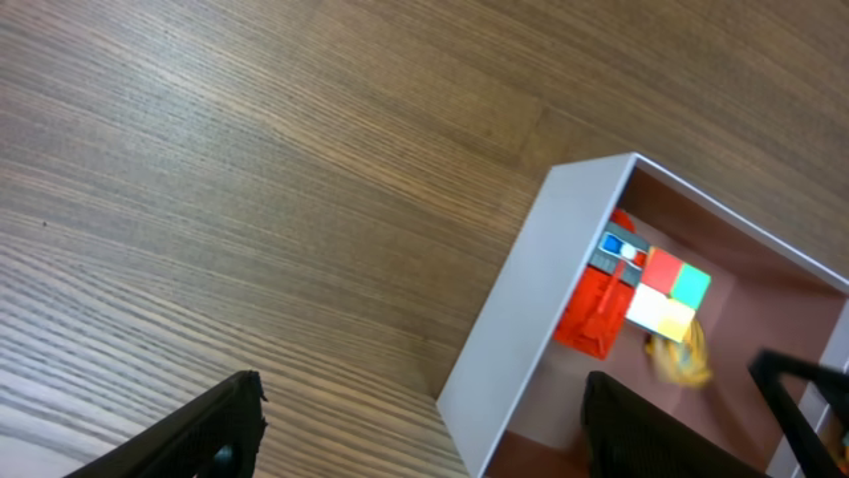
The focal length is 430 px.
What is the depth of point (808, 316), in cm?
28.8
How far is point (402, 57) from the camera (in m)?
0.284
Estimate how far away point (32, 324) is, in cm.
25.5
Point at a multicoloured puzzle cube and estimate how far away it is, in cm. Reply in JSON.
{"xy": [673, 284], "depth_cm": 27.3}
